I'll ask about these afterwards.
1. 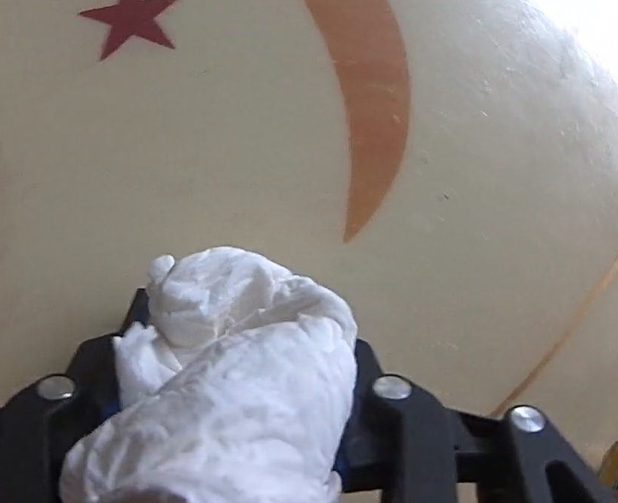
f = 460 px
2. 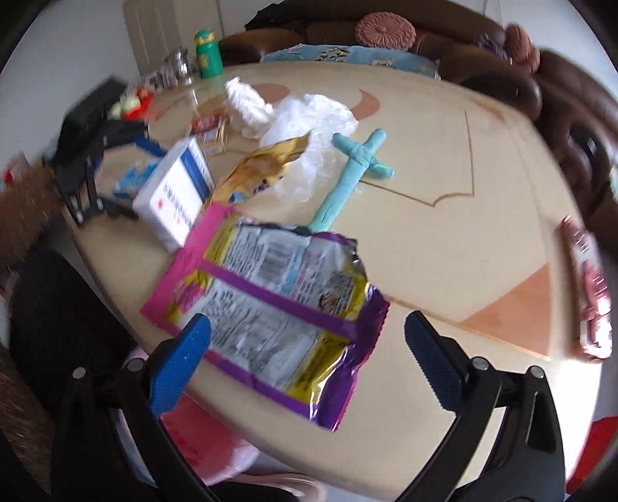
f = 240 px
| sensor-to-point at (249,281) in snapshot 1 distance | 3.8 inches |
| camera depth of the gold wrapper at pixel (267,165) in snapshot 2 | 6.0 inches |
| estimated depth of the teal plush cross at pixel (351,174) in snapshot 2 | 7.6 inches |
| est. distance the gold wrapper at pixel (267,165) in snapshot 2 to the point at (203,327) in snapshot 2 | 4.3 inches |
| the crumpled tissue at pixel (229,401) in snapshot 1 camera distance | 2.7 inches |
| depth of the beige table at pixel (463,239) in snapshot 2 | 6.6 inches |
